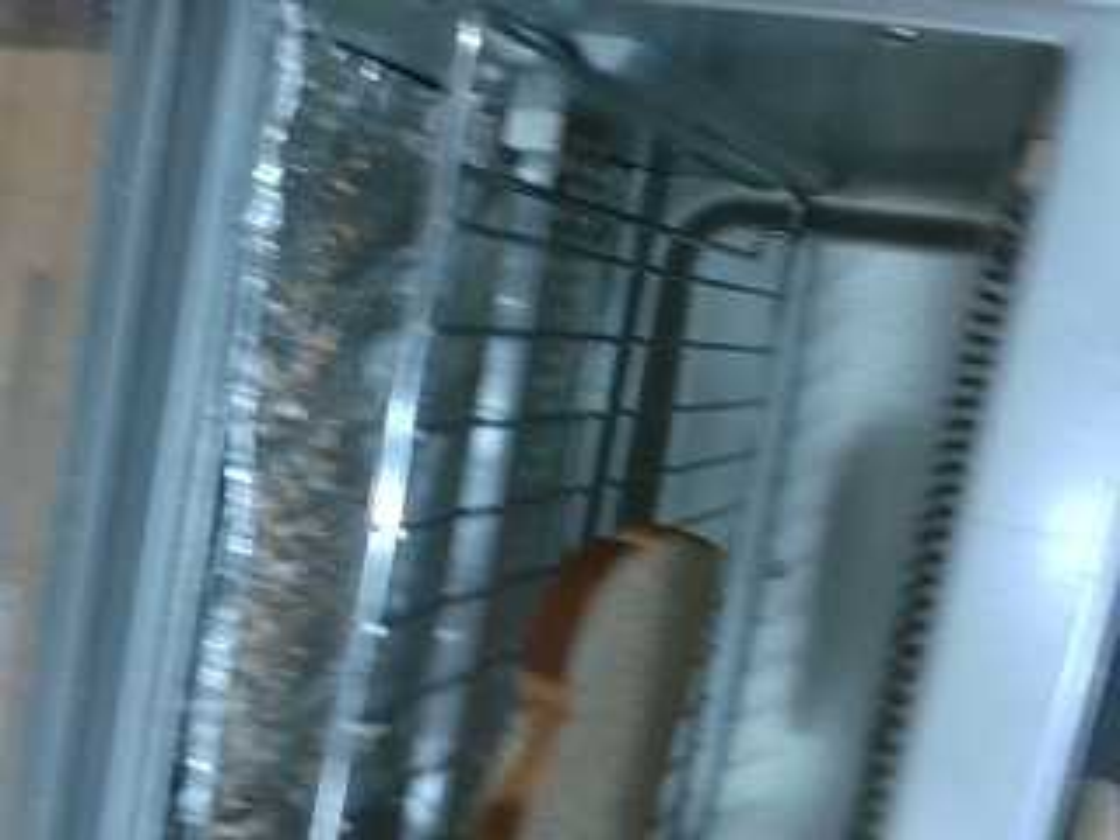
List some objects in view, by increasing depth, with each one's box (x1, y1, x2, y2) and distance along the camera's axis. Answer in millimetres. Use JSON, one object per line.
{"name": "crumb-covered aluminum foil", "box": [178, 7, 438, 840], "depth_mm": 248}
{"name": "white bread slice", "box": [469, 525, 718, 840], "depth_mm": 254}
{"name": "metal wire rack", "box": [315, 24, 791, 840], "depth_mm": 385}

